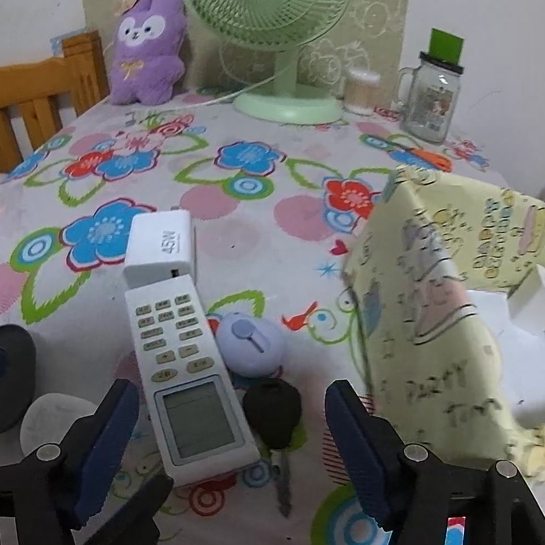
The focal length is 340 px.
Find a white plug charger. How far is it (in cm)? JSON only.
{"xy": [159, 253], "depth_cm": 21.2}
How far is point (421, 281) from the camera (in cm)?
12.0
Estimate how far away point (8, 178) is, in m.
0.348
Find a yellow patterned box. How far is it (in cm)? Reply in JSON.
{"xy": [416, 242], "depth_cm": 12.6}
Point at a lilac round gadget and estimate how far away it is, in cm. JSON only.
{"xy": [250, 342], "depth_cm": 18.9}
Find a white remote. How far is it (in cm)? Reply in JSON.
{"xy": [204, 438], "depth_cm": 14.5}
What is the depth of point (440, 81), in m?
0.338
